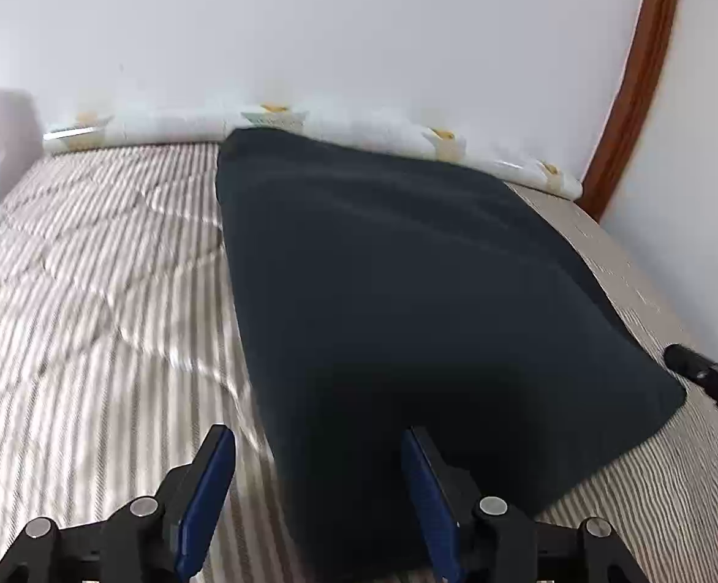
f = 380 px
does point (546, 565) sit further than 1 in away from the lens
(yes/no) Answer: Yes
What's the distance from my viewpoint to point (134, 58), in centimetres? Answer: Approximately 34.4 cm.
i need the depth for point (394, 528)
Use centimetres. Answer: The depth is 12.8 cm.
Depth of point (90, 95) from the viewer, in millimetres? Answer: 347 mm from the camera.
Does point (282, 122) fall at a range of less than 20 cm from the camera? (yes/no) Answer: No
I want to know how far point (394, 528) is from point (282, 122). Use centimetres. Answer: roughly 44.4 cm
